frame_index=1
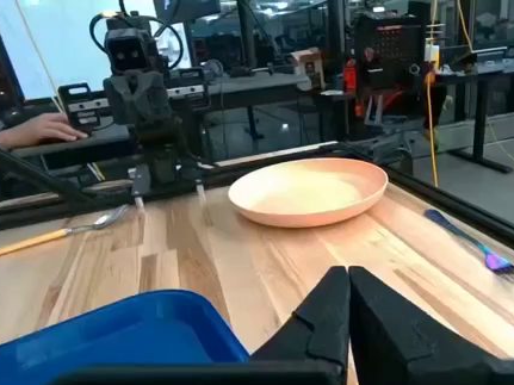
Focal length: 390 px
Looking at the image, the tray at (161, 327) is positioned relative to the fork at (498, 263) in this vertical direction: down.
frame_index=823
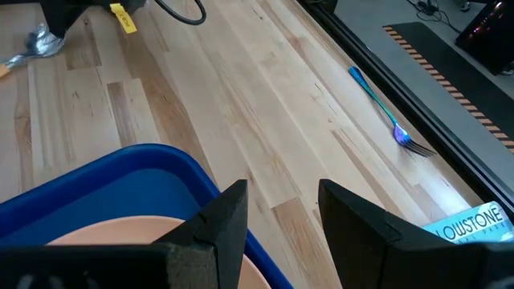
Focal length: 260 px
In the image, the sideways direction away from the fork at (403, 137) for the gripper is left.
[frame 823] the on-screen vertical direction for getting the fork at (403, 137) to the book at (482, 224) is down
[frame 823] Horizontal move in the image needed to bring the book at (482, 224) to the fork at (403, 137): left.
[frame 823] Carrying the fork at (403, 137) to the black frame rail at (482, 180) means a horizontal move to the right in the frame.
